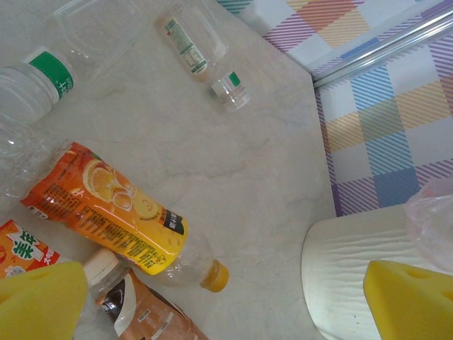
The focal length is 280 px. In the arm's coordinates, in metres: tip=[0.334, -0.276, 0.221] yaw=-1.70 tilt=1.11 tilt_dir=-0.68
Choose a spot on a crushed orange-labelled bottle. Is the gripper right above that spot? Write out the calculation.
Crushed orange-labelled bottle: at (106, 213)
Going straight down, the gripper lands at: (42, 285)
Error right in the picture ~ 0.017 m
Error up in the picture ~ 0.051 m
Picture right, in the arm's axes = (cos(yaw), sin(yaw)) = (cos(-1.70), sin(-1.70)) = (-0.129, -0.992)
Picture up, in the arm's axes = (-sin(yaw), cos(yaw)) = (0.992, -0.129)
Move = error right * picture right + error up * picture up = 0.017 * (-0.129, -0.992) + 0.051 * (0.992, -0.129) = (0.048, -0.023) m
Target = tip + move = (0.334, -0.276) + (0.048, -0.023) = (0.382, -0.299) m
Distance to move = sqrt(0.048**2 + (-0.023)**2) = 0.053 m
Lined up (within 0.02 m)? 0.053 >= 0.02, so no
